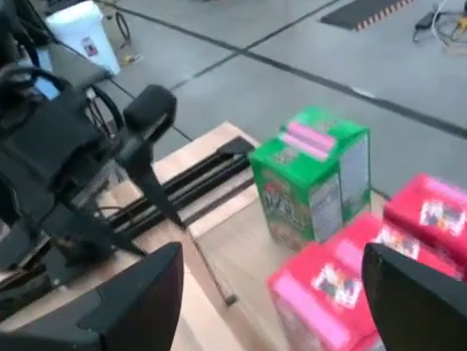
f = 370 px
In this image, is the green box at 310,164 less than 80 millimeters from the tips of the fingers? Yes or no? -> no
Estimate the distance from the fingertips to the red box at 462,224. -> Right now, the red box at 462,224 is 172 millimeters from the gripper tips.
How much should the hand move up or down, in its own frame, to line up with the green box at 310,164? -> The up/down offset of the green box at 310,164 from the tool axis, in gripper coordinates, is 27 millimeters down.
